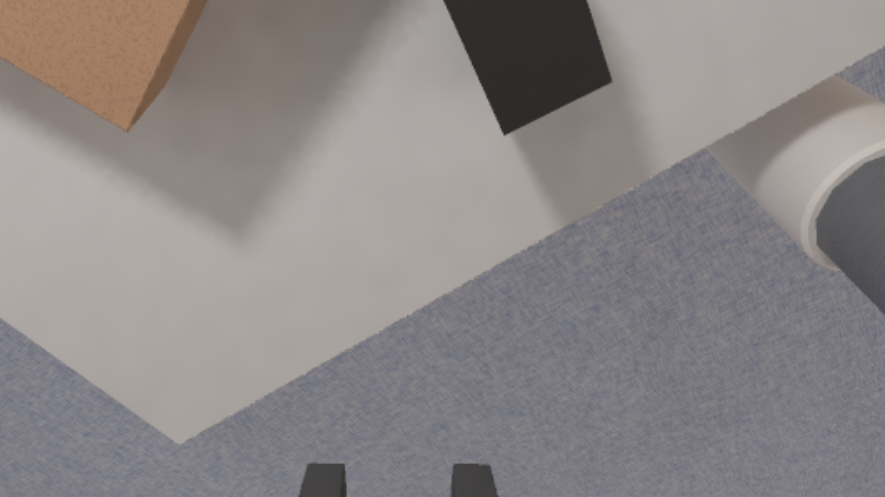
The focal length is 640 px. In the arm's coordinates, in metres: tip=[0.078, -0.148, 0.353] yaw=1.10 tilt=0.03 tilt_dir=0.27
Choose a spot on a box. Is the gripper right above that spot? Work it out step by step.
Box: at (519, 17)
Where the gripper would land: (391, 80)
Offset right in the picture ~ 0.052 m
Offset up in the picture ~ 0.049 m
Picture right, in the arm's axes = (cos(yaw), sin(yaw)) = (cos(1.10), sin(1.10)) = (0.454, 0.891)
Picture up, in the arm's axes = (-sin(yaw), cos(yaw)) = (-0.891, 0.454)
Move = offset right * picture right + offset up * picture up = 0.052 * (0.454, 0.891) + 0.049 * (-0.891, 0.454) = (-0.020, 0.069) m
Goal = tip + move = (0.078, -0.148) + (-0.020, 0.069) = (0.058, -0.079) m
Length of the move = sqrt((-0.020)**2 + 0.069**2) = 0.072 m
Lined up (within 0.02 m)? 0.072 >= 0.02, so no
